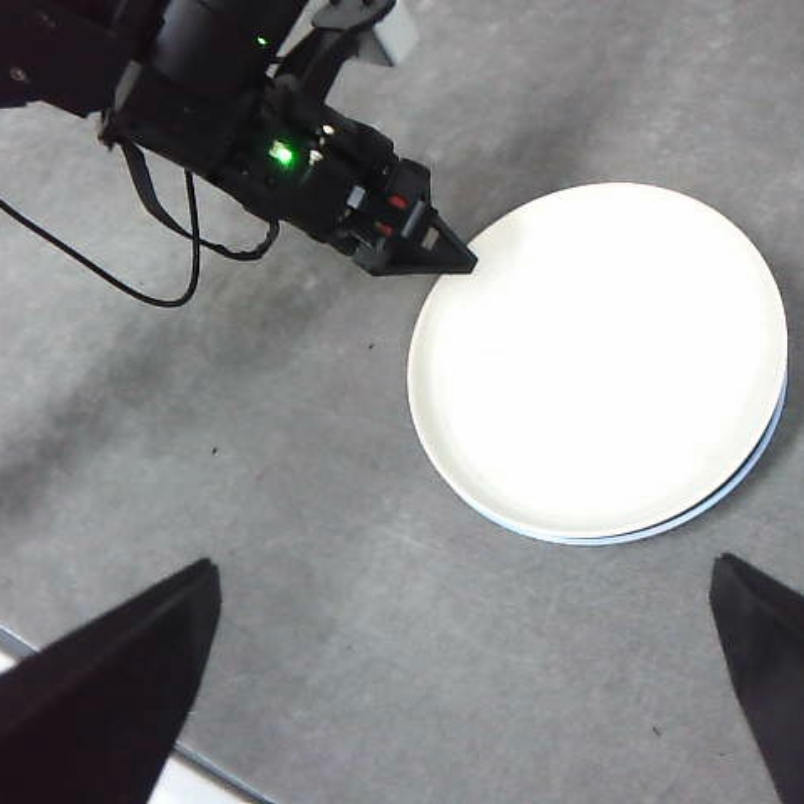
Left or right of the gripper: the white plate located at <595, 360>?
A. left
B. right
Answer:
B. right
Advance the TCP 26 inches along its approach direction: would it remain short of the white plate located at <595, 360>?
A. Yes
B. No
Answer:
B. No
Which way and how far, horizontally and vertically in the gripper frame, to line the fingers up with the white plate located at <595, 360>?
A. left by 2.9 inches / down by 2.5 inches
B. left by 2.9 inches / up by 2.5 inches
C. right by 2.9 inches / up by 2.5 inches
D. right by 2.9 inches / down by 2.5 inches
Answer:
D. right by 2.9 inches / down by 2.5 inches
